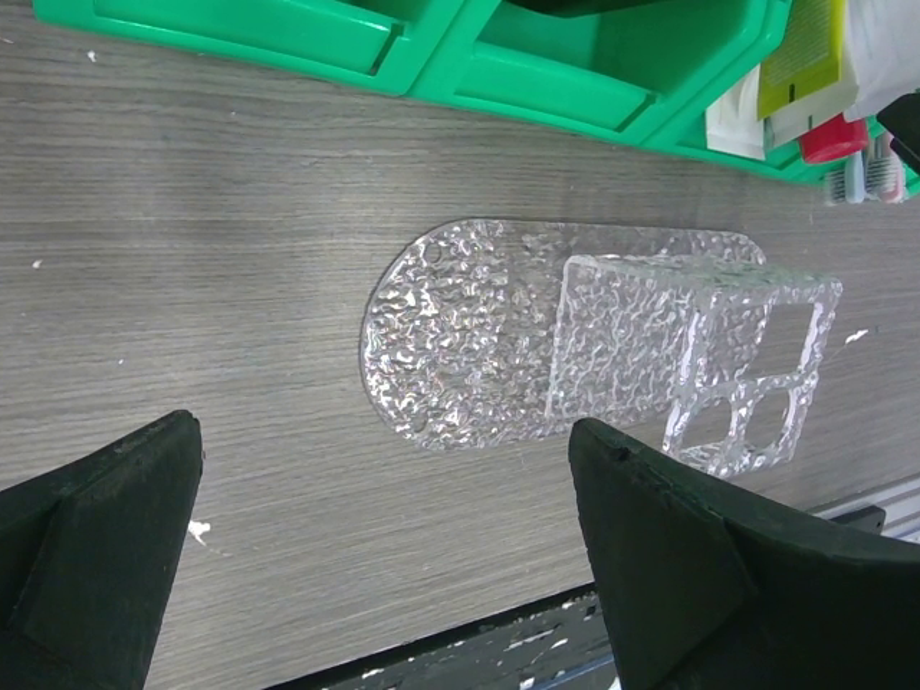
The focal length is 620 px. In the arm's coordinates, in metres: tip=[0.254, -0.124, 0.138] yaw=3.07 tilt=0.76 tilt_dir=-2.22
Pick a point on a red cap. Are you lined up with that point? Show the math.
Red cap: at (835, 140)
Spot straight below the gripper: (247, 324)
Error right in the image ≈ 0.264 m
Error up in the image ≈ 0.076 m
Image right, in the arm's axes = (cos(yaw), sin(yaw)) = (cos(3.07), sin(3.07)) = (-0.997, 0.072)
Image up, in the arm's axes = (-sin(yaw), cos(yaw)) = (-0.072, -0.997)
Move = error right × image right + error up × image up = 0.264 × (-0.997, 0.072) + 0.076 × (-0.072, -0.997) = (-0.269, -0.057) m
New position = tip + move = (0.254, -0.124) + (-0.269, -0.057) = (-0.015, -0.181) m
Length of the move = √((-0.269)² + (-0.057)²) = 0.275 m
Lined up (within 0.02 m)? 0.275 ≥ 0.02, so no
